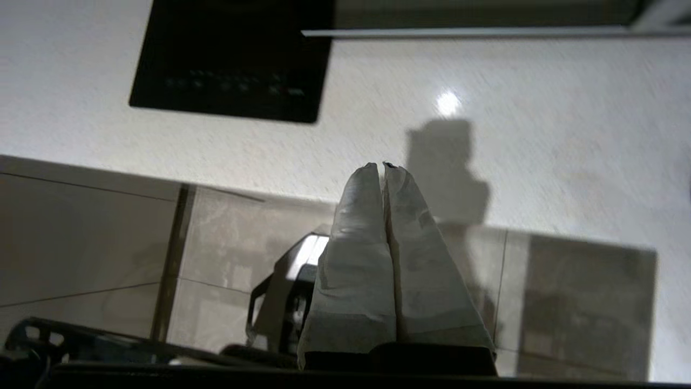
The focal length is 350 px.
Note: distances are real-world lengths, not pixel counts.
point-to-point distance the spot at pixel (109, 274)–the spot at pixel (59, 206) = 28.0 centimeters
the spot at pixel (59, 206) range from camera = 94.8 centimeters
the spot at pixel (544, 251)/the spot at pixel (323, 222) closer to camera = the spot at pixel (544, 251)
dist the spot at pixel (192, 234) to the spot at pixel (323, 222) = 57.6 centimeters
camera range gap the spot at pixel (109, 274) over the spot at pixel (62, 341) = 58.0 centimeters
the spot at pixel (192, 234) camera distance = 144.2 centimeters
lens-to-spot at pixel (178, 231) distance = 140.2 centimeters
